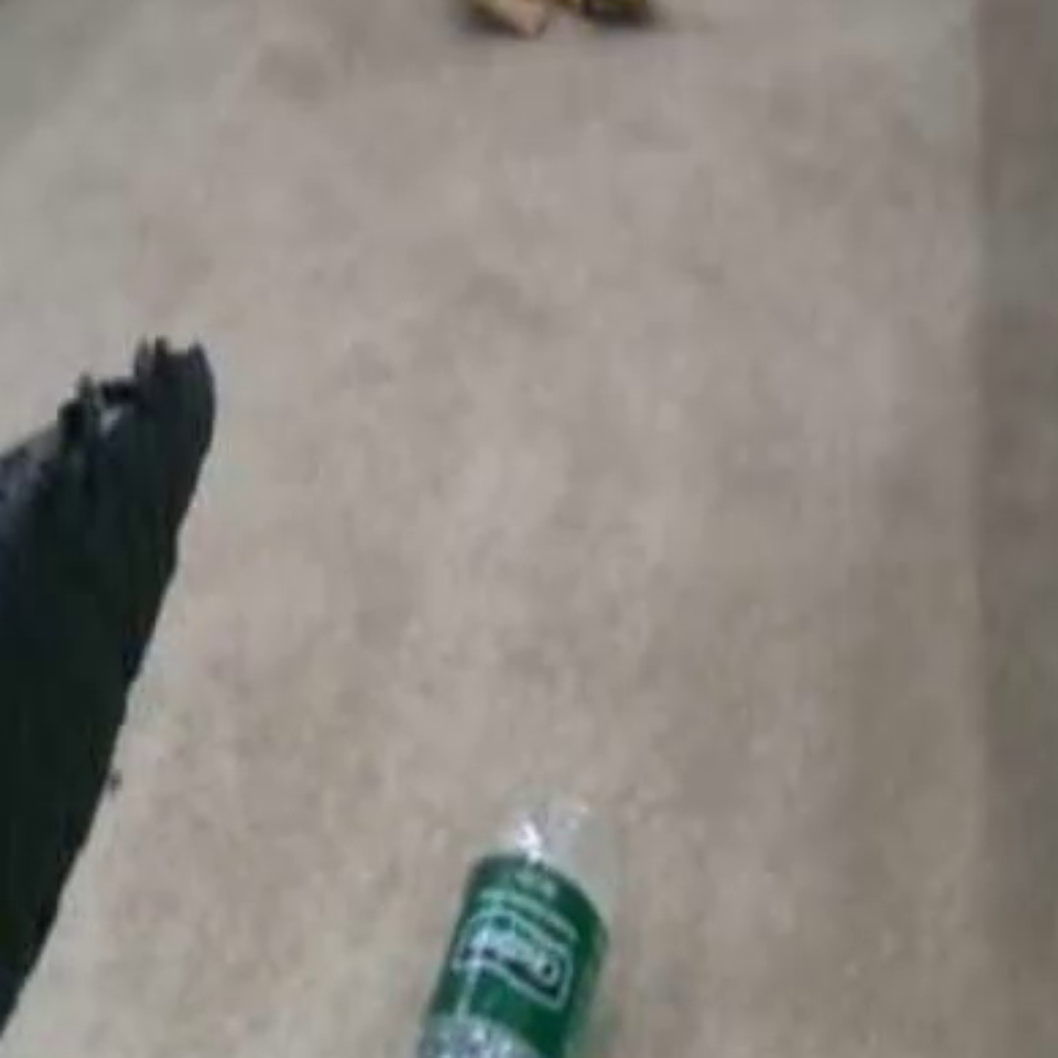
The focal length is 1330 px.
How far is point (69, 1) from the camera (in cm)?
132.5
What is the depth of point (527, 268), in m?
0.947
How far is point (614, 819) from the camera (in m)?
0.619
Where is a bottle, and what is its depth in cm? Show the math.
Pixel: (505, 1021)
Endpoints: (427, 1014), (580, 1043)
Size in the image = √((580 - 427)² + (1043 - 1014)²) = 156 px
True size ≈ 5.7 cm
Depth = focal length × true size / size in the image = 1330 × 5.7 / 156 = 48.6 cm
